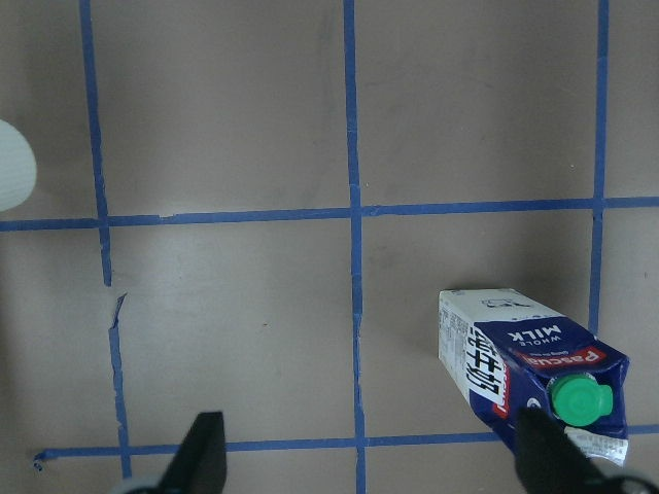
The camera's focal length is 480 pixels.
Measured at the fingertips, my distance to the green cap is 19 cm.
